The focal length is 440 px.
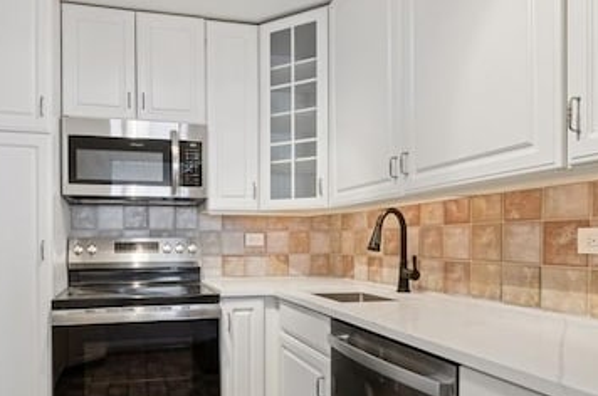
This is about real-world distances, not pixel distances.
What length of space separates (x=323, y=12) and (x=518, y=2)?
1289mm

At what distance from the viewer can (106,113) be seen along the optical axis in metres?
2.17

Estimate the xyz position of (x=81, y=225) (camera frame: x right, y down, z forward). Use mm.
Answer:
(-1233, 154, 2295)

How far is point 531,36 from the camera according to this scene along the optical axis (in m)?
1.30

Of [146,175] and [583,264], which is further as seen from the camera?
[146,175]

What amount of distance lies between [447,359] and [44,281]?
161cm

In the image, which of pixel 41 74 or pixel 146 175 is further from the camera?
pixel 146 175

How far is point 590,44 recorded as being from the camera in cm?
116

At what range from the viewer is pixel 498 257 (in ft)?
5.88

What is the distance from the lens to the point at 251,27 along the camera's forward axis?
256cm

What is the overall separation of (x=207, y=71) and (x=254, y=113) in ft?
1.13

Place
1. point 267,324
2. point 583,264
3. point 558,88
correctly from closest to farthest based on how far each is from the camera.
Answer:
point 558,88 → point 583,264 → point 267,324

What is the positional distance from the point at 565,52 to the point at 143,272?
2.03 m

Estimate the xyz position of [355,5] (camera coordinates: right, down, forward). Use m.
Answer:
(0.22, -0.87, 2.17)

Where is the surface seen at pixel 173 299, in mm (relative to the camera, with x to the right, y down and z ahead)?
(-584, 470, 1926)

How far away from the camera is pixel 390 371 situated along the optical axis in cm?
128

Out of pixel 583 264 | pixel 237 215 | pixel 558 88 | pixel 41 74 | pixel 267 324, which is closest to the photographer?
pixel 558 88

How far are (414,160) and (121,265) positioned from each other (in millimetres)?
1608

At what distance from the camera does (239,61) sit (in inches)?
98.7

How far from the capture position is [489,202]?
6.07 feet

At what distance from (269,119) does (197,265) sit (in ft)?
3.07

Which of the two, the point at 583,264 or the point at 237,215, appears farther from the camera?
the point at 237,215

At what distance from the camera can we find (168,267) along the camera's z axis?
2.44 m
